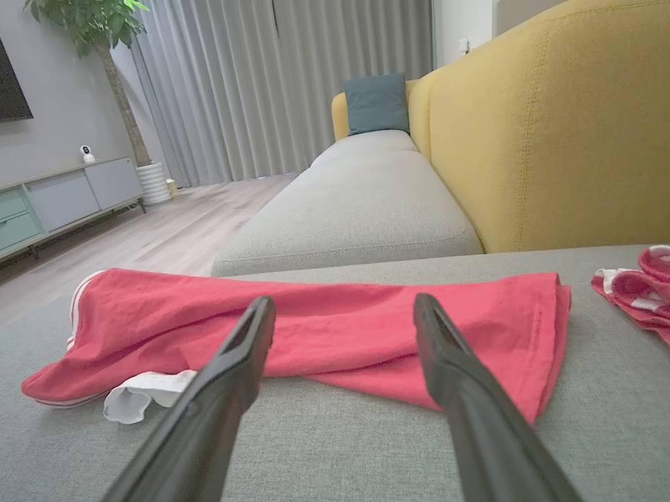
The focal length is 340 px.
lens-to-point (x=197, y=445) distance (meters) = 0.06
point (x=443, y=84) depth (meters) = 1.13
range offset point (x=433, y=61) behind point (x=479, y=245) (meters) = 2.57
